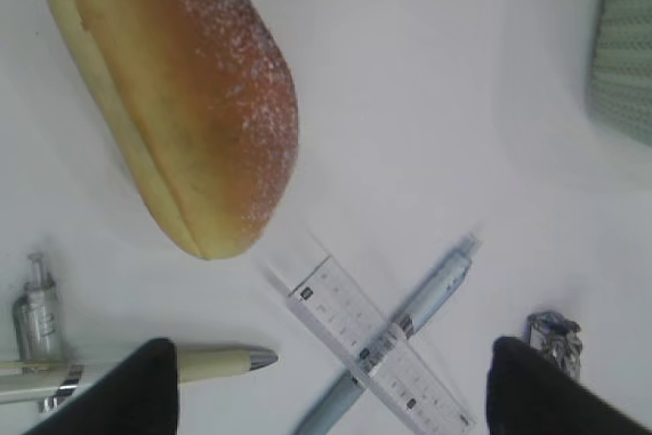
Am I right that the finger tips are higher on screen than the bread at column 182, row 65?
No

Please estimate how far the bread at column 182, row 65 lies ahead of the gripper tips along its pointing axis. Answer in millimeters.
Approx. 65 millimetres

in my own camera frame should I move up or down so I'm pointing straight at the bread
Up

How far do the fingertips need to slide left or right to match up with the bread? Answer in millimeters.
Left: 43 millimetres

